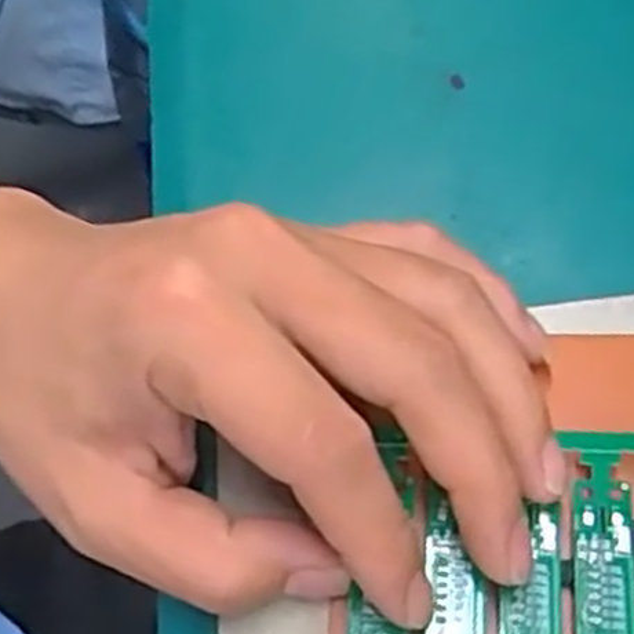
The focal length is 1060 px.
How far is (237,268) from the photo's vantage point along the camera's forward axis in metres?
0.23

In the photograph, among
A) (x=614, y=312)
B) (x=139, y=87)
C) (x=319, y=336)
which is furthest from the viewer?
(x=139, y=87)

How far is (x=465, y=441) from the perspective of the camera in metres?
0.22

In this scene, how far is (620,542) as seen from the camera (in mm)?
235

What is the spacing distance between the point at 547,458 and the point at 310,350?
0.197 feet

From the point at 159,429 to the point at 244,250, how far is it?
0.04 metres

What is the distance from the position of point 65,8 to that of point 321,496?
0.51m

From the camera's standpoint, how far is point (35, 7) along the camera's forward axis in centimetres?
64.7

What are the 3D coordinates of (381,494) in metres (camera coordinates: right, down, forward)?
(0.013, 0.036, 0.215)

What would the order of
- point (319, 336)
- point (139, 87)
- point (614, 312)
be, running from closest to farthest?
point (319, 336) → point (614, 312) → point (139, 87)

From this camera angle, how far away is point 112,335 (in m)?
0.22

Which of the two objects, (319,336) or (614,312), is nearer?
(319,336)

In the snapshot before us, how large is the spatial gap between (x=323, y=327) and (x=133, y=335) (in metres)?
0.04

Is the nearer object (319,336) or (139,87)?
(319,336)

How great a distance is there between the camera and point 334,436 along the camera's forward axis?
21.2 centimetres

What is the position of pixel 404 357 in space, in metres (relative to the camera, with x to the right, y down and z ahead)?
(0.018, 0.008, 0.217)

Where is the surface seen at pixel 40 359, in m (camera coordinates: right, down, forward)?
(-0.060, 0.009, 0.238)

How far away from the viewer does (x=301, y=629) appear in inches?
9.68

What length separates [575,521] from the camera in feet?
0.79

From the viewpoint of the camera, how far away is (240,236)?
230 mm

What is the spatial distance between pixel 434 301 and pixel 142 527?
3.18 inches

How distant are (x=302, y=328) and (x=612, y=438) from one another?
8.2 cm
